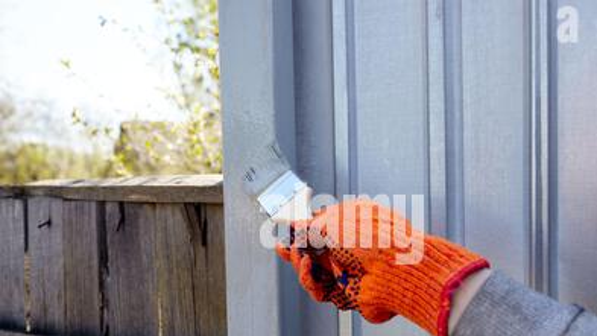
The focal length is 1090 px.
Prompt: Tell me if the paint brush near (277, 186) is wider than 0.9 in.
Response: Yes.

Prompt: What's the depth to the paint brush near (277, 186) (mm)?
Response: ~1115 mm.

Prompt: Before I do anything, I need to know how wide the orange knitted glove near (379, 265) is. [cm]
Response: ~10.0 cm.

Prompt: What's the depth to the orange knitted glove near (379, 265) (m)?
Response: ~0.988 m.

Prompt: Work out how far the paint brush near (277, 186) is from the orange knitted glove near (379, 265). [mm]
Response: ~179 mm.

